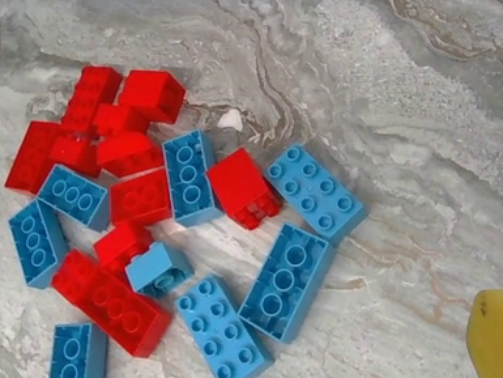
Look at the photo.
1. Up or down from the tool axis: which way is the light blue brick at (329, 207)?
Down.
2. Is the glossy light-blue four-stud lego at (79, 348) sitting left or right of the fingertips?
Left.
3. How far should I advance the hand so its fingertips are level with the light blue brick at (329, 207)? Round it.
19 cm.
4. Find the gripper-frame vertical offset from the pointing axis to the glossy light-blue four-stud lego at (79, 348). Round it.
Down by 21 cm.
